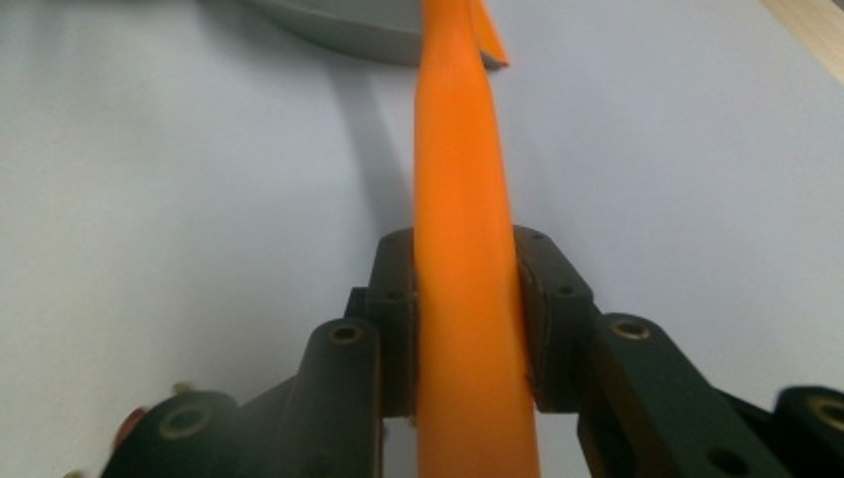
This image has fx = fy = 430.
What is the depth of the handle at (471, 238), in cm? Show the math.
True size ~ 2.1 cm
Edge pixels: (415, 241), (515, 237)
Size in the image = sqrt((515 - 415)**2 + (241 - 237)**2) = 100 px
Depth = focal length * true size / size in the image = 430 * 2.1 / 100 = 9.0 cm
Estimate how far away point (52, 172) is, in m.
0.172
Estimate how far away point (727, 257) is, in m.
0.177
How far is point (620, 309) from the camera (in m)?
0.162
